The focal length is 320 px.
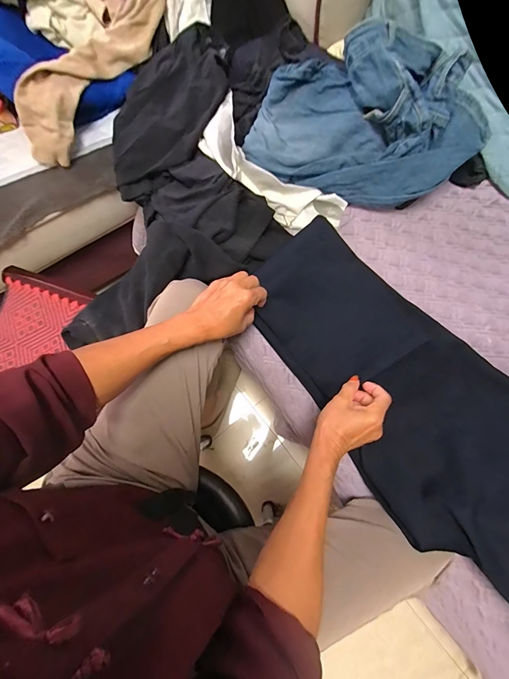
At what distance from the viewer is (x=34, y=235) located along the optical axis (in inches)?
25.48

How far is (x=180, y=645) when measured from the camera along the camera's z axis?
0.225 meters

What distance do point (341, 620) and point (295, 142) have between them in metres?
0.728

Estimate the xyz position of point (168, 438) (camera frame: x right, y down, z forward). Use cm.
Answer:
(-13.7, 15.8, 50.4)

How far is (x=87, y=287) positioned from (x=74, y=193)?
0.273 meters

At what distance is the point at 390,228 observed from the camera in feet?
1.897

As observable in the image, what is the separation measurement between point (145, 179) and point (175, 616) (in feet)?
2.215

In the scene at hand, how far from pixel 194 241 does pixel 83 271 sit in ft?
1.426

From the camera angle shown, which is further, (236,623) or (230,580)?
(230,580)

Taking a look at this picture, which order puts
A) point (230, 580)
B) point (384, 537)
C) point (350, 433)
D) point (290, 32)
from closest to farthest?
point (230, 580) → point (350, 433) → point (384, 537) → point (290, 32)

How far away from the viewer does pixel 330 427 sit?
42.3 centimetres

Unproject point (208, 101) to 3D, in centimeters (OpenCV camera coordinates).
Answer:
(-8.4, -42.9, 56.9)

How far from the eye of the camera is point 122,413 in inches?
18.53

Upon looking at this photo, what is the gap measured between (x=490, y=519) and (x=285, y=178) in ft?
1.985

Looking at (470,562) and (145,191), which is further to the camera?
(145,191)

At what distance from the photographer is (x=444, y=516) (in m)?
0.455

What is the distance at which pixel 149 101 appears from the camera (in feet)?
1.978

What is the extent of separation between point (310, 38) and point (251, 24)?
0.125 m

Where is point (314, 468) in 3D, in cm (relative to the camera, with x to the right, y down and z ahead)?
(7.6, 16.4, 40.3)

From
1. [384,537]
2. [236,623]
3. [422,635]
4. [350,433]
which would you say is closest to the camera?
[236,623]

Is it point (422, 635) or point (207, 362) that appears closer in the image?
point (207, 362)

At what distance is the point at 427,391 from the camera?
51.1 centimetres

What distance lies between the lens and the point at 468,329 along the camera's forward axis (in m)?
0.531
